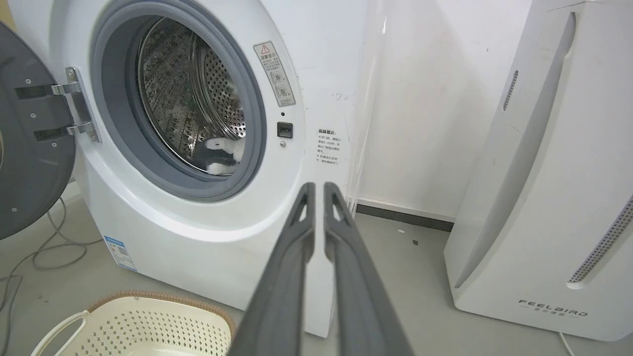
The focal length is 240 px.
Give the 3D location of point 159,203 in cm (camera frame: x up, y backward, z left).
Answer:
(-5.8, -51.1, 33.1)

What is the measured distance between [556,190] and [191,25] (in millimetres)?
626

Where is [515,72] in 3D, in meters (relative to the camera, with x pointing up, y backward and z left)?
(0.210, -0.481, -0.405)

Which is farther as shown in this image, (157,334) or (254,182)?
(157,334)

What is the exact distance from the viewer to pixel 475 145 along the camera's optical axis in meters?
0.740

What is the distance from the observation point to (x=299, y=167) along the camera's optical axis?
368 mm

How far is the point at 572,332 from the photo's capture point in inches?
21.50

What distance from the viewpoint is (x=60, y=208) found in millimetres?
919

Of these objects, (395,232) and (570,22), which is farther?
(395,232)

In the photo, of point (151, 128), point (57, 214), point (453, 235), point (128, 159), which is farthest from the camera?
point (57, 214)

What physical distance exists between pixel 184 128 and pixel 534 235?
798 millimetres

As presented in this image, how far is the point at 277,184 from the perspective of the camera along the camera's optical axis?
397 millimetres

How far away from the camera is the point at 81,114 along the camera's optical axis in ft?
1.485

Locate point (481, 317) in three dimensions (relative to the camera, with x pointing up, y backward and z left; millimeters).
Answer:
(-365, -611, -428)

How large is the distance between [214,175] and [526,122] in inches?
24.11

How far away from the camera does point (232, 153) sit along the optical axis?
1.950 feet

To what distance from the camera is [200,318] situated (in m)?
0.461

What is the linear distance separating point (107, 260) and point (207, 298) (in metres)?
0.377

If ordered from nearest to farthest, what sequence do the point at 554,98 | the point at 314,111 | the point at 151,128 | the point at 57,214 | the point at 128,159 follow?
the point at 314,111, the point at 554,98, the point at 128,159, the point at 151,128, the point at 57,214

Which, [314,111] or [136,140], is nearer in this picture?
[314,111]

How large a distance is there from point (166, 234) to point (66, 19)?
41.7 centimetres

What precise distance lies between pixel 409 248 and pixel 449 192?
24.0cm

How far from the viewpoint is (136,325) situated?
492 millimetres
